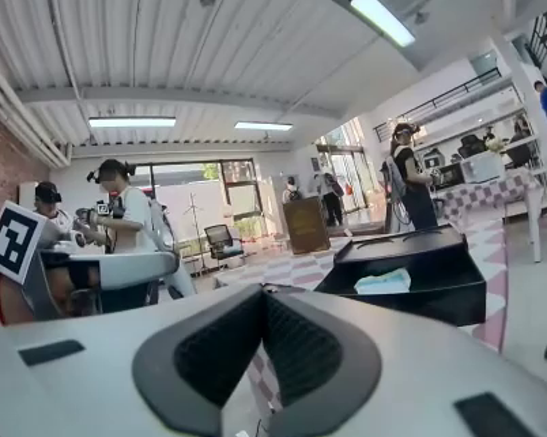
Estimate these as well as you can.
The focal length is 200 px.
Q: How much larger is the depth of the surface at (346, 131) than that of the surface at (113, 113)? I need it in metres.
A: 2.56
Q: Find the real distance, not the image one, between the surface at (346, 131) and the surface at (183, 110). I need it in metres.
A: 4.08
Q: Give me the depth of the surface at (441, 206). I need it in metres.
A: 3.66
